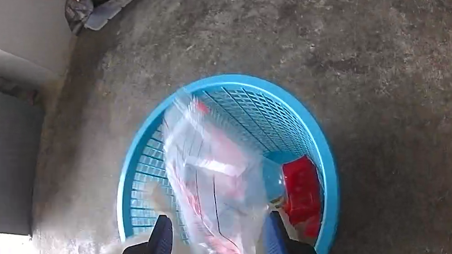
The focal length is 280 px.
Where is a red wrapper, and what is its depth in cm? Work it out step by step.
Pixel: (303, 195)
Edge pixels: (301, 156), (303, 235)
Size in pixels = sqrt((303 - 301)^2 + (235 - 156)^2) = 79 px
Physical size: about 11.3 cm
Distance from the camera = focal length * physical size / size in pixels = 280 * 11.3 / 79 = 40.1 cm
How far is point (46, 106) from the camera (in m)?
1.07
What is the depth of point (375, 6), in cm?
41.1
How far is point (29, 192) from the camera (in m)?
0.97
